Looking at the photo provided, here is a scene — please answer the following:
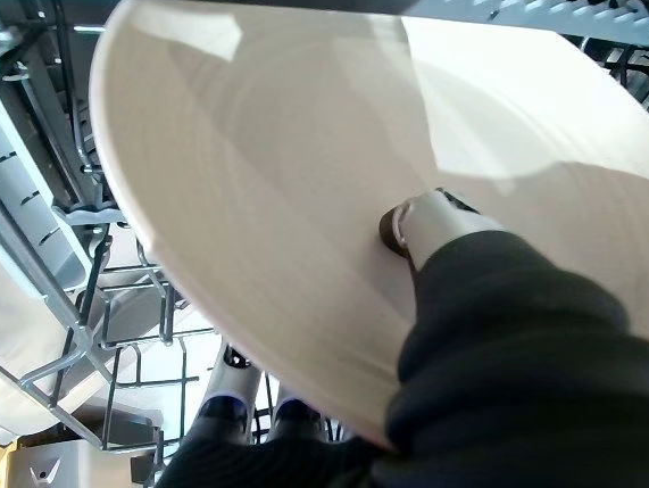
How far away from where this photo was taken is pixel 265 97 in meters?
0.131

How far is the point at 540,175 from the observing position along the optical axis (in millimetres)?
160

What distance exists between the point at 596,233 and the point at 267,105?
0.486ft

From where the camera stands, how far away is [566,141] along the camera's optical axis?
16.2 centimetres

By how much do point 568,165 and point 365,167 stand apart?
9.7 centimetres

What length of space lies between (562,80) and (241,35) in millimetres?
144

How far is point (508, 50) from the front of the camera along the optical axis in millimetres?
165

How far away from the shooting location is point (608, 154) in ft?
0.514

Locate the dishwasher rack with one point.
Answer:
(76, 319)

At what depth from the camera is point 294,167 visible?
5.13 inches

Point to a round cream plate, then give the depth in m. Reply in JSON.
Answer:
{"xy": [315, 196], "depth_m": 0.129}

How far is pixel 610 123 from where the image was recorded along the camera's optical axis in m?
0.158

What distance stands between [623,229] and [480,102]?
8.3 cm

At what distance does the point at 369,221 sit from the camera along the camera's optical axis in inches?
5.10

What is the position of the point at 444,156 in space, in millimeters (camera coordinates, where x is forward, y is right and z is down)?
(158, 54, -39)

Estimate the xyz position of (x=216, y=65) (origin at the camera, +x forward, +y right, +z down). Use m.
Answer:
(0.118, -0.035, -0.059)
